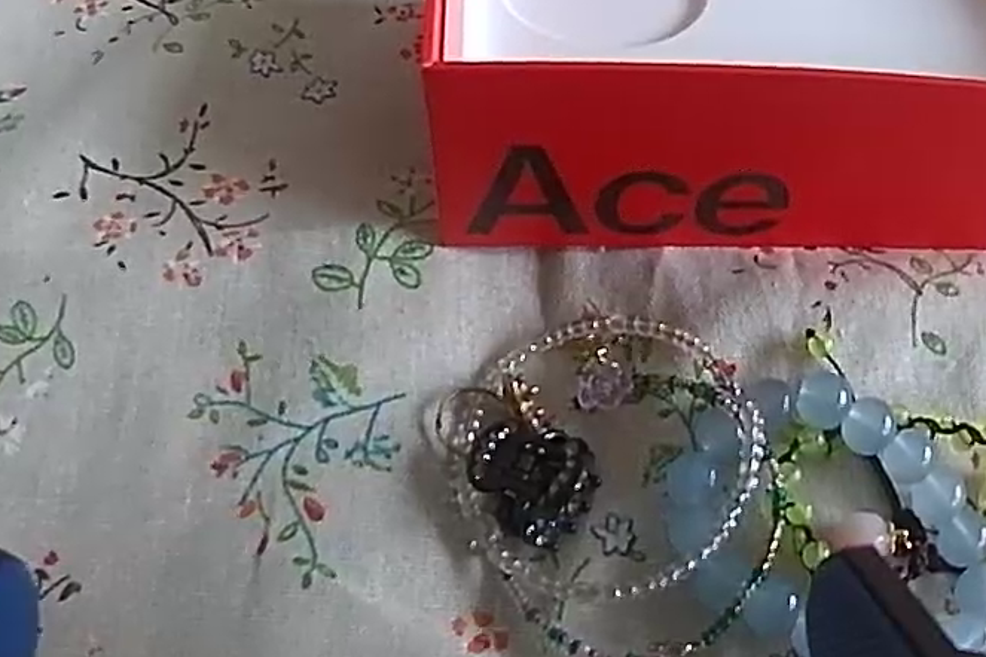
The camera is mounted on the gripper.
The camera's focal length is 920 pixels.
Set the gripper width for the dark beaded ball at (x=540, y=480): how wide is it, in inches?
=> 1.0 inches
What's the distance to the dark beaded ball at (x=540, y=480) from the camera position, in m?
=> 0.176 metres
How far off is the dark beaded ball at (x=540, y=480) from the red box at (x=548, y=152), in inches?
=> 2.6 inches
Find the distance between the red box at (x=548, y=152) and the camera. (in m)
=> 0.184 metres
